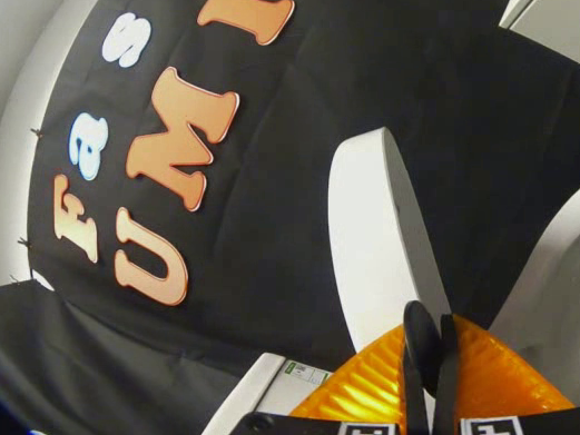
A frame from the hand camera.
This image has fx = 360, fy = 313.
(1) What's the camera depth reading for the point at (558,399)?
1. 7.3 cm 2. 0.7 cm 3. 1.6 cm 4. 3.4 cm
Solution: 1. 7.3 cm
(2) What's the camera depth reading for the point at (574,88)?
1. 17.4 cm 2. 35.5 cm 3. 72.4 cm
Solution: 3. 72.4 cm
(3) What's the camera depth reading for the point at (219,117)?
1. 104.3 cm 2. 147.3 cm
Solution: 1. 104.3 cm
(4) What's the camera depth reading for the point at (425,174)?
1. 189.0 cm 2. 45.1 cm 3. 92.4 cm
Solution: 3. 92.4 cm
(5) What's the camera depth reading for the point at (141,250)?
1. 77.5 cm 2. 47.7 cm 3. 126.0 cm
Solution: 3. 126.0 cm
(6) What's the camera depth reading for the point at (156,181)?
1. 116.2 cm 2. 53.9 cm
Solution: 1. 116.2 cm
(7) How far is the point at (307,304) from me, looking through this camera?
1. 114.1 cm 2. 77.8 cm
Solution: 1. 114.1 cm
(8) What's the as-the-crow-flies distance from the point at (141,250) to the point at (219,117)?
1. 234.9 cm 2. 120.1 cm 3. 61.4 cm 4. 459.4 cm
Solution: 3. 61.4 cm
